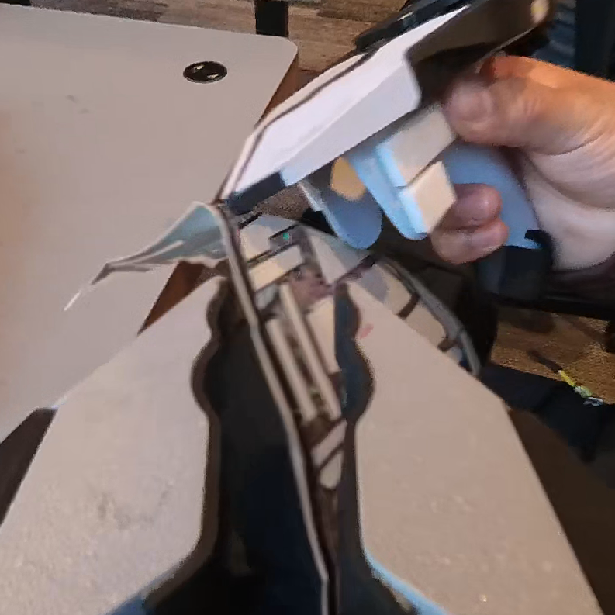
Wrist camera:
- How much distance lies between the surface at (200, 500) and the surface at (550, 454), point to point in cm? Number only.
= 4.8
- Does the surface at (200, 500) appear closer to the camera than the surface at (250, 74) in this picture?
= Yep.
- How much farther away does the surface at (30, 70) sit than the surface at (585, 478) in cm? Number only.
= 42.9
